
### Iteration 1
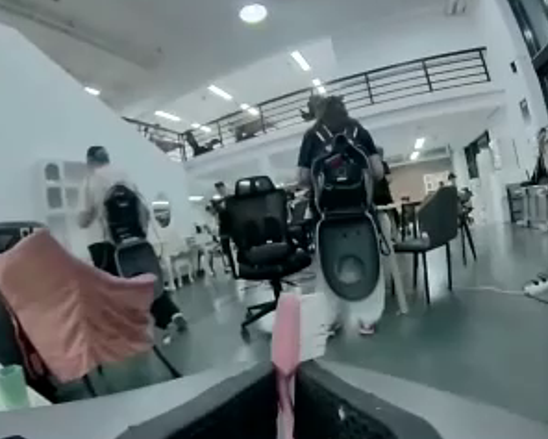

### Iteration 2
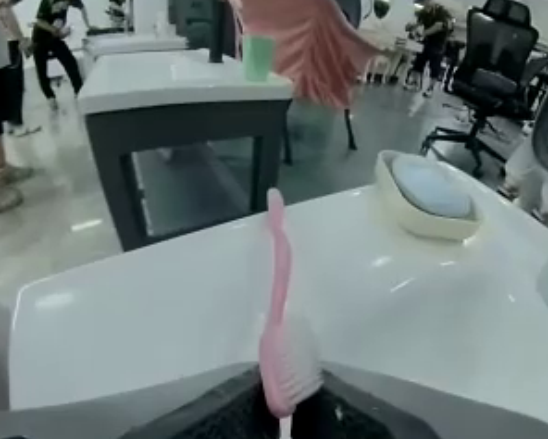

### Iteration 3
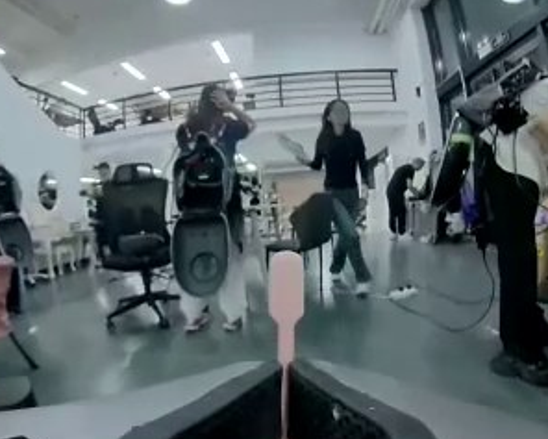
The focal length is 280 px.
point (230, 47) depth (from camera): 5.82 m.
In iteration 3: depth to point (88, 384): 1.05 m.
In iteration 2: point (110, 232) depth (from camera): 1.11 m.
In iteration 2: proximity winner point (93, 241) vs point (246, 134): Point (246, 134).
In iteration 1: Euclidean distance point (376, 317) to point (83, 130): 3.90 m.
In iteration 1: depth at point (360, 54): 5.43 m.
